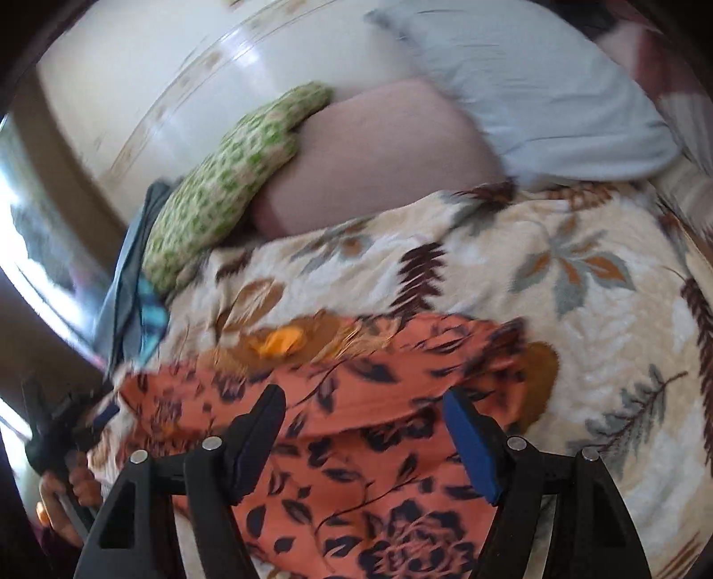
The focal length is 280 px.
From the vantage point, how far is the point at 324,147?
0.434 metres

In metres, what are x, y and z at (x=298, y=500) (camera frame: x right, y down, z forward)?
(-0.047, 0.139, 0.166)

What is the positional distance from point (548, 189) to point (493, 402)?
300 mm

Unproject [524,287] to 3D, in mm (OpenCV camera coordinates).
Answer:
(167, -28, 245)

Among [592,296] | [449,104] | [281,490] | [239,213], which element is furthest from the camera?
[239,213]

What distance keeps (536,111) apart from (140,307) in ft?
2.831

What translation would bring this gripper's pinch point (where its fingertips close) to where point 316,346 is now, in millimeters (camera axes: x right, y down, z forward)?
(-50, -1, 166)

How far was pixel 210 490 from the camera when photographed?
0.171 ft

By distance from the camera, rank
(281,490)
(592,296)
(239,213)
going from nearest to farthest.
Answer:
1. (281,490)
2. (592,296)
3. (239,213)

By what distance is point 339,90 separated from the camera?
1.804 feet

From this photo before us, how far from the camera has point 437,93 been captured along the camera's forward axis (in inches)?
13.66

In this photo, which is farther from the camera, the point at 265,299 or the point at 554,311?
the point at 265,299

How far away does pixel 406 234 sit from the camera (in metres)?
0.349

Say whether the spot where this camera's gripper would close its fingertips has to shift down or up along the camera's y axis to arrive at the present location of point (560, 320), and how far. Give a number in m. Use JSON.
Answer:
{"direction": "up", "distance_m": 0.031}

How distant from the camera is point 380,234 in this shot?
393 millimetres

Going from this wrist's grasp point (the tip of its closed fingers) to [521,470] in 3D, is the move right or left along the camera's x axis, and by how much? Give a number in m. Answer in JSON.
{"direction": "right", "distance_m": 0.044}

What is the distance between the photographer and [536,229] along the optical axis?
258mm

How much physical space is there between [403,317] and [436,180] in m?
0.282

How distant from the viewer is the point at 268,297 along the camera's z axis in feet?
1.356

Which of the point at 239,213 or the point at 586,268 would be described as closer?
the point at 586,268

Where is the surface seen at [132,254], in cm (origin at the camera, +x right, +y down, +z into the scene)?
(-59.1, -15.4, 51.2)

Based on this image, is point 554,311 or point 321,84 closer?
point 554,311

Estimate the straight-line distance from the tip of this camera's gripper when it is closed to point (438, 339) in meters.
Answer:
0.112

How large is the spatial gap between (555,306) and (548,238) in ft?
0.296

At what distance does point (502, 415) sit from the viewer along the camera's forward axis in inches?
6.61

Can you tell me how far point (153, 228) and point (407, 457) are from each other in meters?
0.739

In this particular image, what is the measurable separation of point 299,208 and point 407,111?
28.1cm
